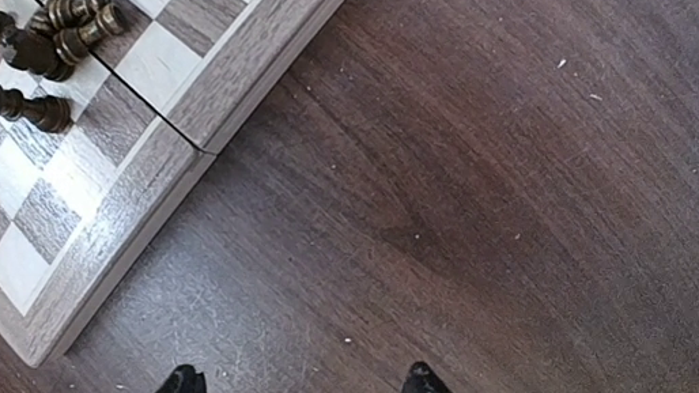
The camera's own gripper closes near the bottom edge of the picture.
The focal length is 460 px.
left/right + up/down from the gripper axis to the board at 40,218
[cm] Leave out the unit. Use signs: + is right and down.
(-11.9, 2.2)
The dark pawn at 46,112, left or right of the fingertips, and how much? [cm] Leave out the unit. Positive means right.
-10.7
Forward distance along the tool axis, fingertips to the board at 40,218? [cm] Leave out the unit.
9.6
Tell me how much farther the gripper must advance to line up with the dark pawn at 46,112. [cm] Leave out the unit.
10.5
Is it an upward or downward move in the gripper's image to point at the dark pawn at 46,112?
up
